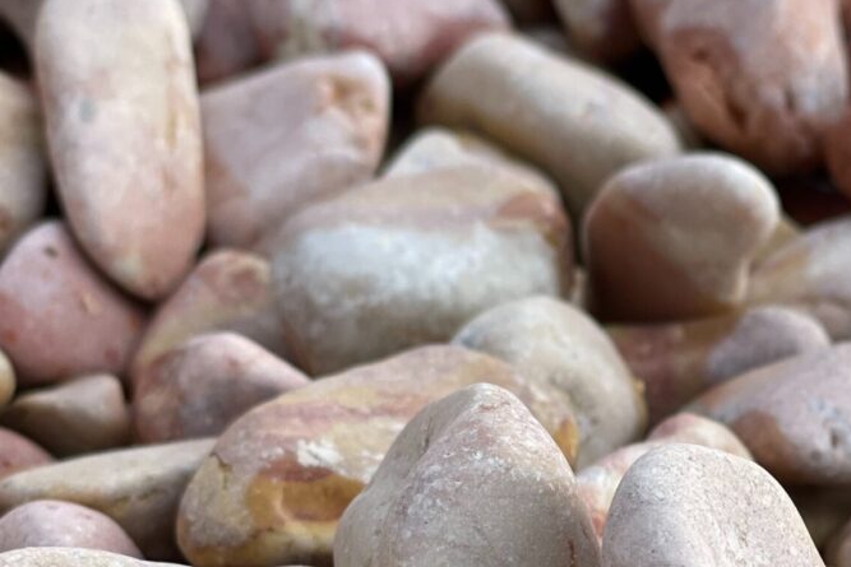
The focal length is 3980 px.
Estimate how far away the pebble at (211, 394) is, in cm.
54.7
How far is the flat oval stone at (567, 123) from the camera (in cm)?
62.6
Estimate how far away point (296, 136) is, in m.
0.611
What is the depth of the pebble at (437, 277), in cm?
56.8
